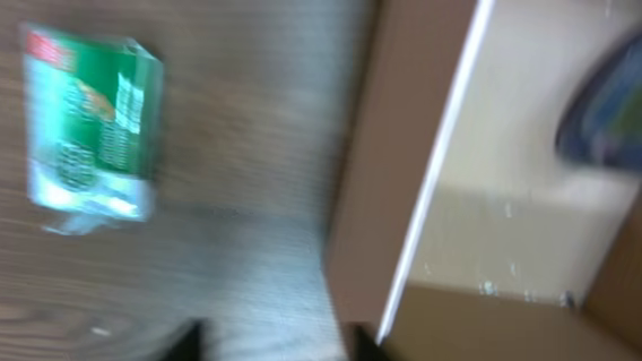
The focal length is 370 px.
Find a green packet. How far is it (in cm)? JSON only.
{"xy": [93, 77], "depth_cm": 16.9}
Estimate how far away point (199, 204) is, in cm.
22.0
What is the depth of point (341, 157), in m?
0.21
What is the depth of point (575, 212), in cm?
22.7
